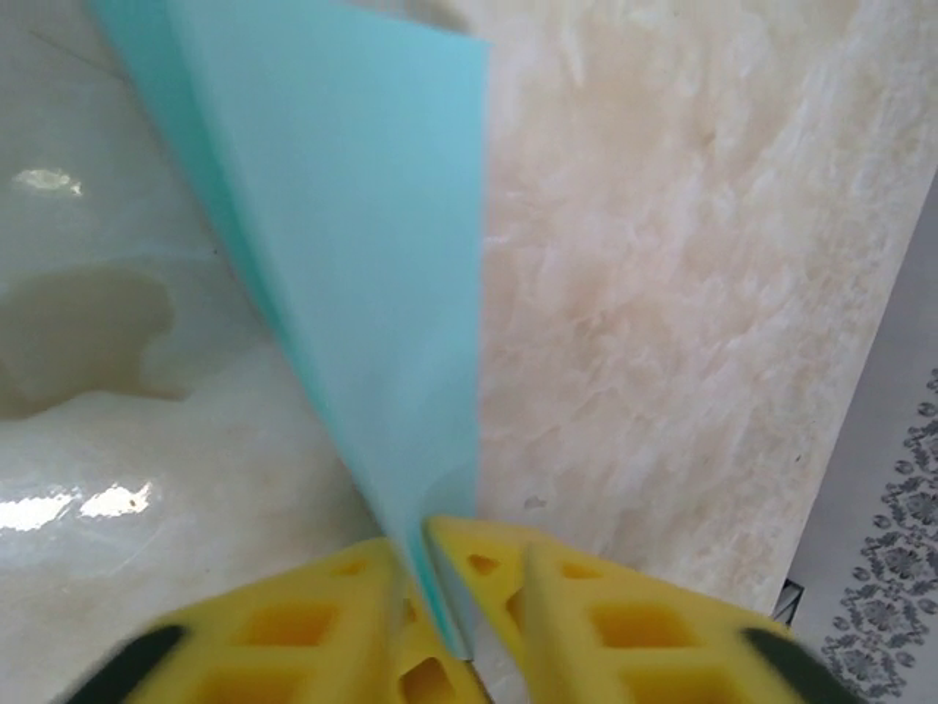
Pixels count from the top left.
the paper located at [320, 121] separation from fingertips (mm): 91
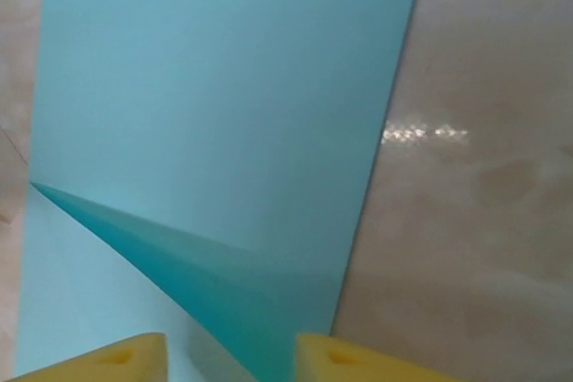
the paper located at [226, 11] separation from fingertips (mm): 71
